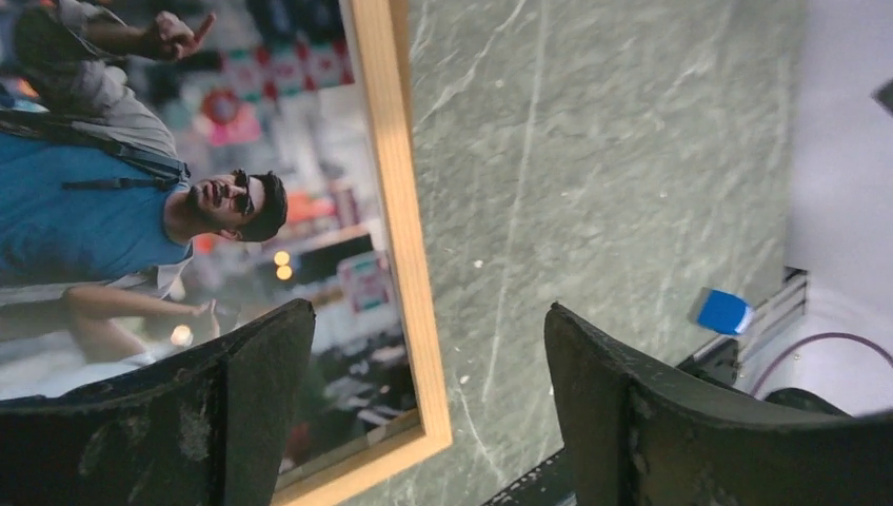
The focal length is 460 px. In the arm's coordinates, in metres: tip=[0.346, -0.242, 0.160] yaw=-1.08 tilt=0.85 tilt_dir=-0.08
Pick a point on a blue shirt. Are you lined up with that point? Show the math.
Blue shirt: at (79, 234)
Spot straight below the gripper: (306, 241)
Offset right in the image ≈ -0.108 m
Offset up in the image ≈ 0.011 m
Image right, in the arm's axes = (cos(yaw), sin(yaw)) = (cos(-1.08), sin(-1.08)) = (0.471, -0.882)
Image up, in the arm's axes = (-sin(yaw), cos(yaw)) = (0.882, 0.471)
Move = offset right × image right + offset up × image up = -0.108 × (0.471, -0.882) + 0.011 × (0.882, 0.471) = (-0.041, 0.100) m
Target = tip + move = (0.346, -0.242) + (-0.041, 0.100) = (0.305, -0.142) m
Length of the move = √((-0.041)² + 0.100²) = 0.108 m
Lined up (within 0.02 m)? 0.108 ≥ 0.02, so no
